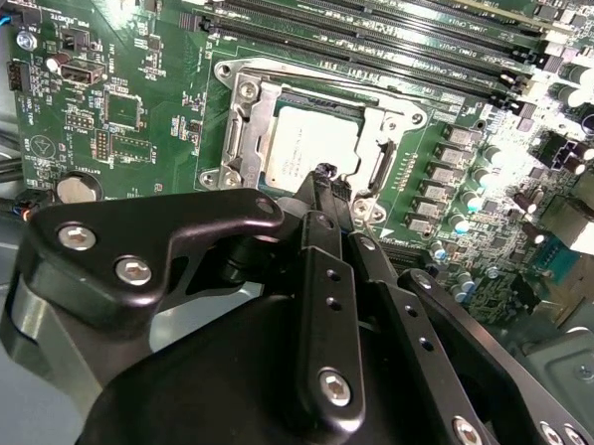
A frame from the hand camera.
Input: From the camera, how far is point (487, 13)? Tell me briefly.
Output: The depth of point (487, 13) is 0.148 m.
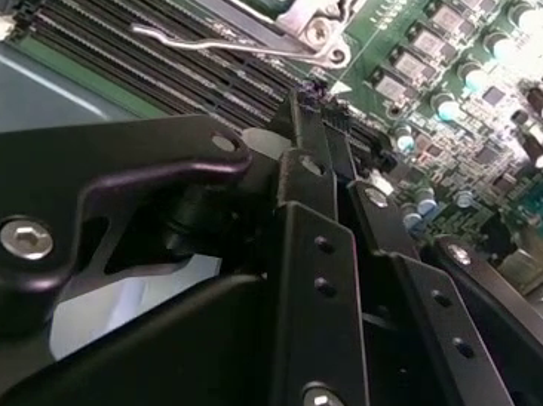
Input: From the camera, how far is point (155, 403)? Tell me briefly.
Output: The depth of point (155, 403) is 0.065 m.
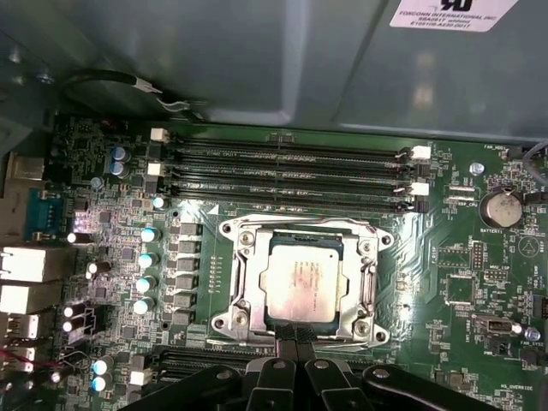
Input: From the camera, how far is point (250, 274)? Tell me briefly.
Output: The depth of point (250, 274) is 0.194 m.
